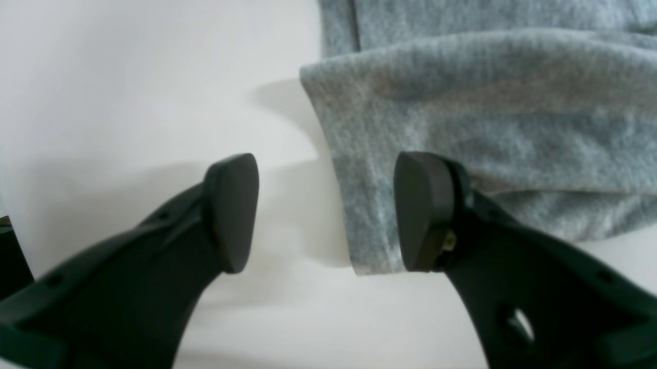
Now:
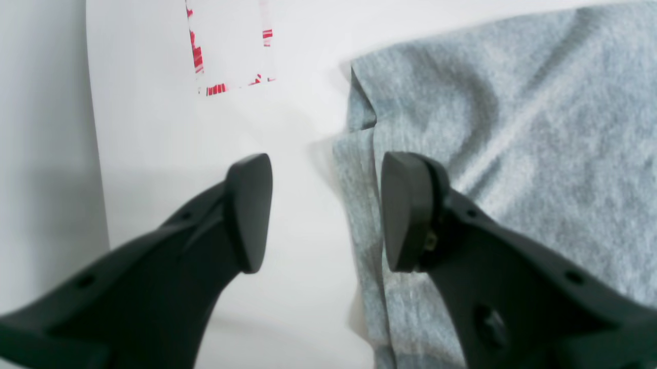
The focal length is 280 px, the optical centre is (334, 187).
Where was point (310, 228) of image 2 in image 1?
[210, 23]
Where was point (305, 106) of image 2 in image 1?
out of view
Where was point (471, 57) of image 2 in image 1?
out of view
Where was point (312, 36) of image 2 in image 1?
out of view
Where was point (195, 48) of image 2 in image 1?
out of view
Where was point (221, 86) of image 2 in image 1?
out of view
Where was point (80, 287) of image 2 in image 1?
on the gripper
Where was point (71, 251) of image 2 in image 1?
out of view
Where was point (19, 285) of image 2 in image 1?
out of view
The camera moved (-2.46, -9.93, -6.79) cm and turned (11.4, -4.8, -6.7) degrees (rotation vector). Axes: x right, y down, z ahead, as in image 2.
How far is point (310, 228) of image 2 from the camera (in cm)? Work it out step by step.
In image 1: (210, 23)
Lens distortion: small
Without the rotation = (210, 23) rotated by (-11.4, 4.8, 6.7) degrees = (261, 84)
Parallax in y = 84 − 228 = -144 px
Pixels from centre = 84 − 187 = -103 px
Depth = (focal length × move down − pixels from centre × move ahead) ÷ parallax = (280 × (-9.93) − (-103) × (-6.79)) ÷ (-144) = (-2780.4 − 699.37) ÷ (-144) = -3479.77 ÷ (-144) = 24.2 cm
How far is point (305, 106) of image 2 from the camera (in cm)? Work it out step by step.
In image 1: out of view, so can't triangulate
Depth by eye ≈ 23.7 cm
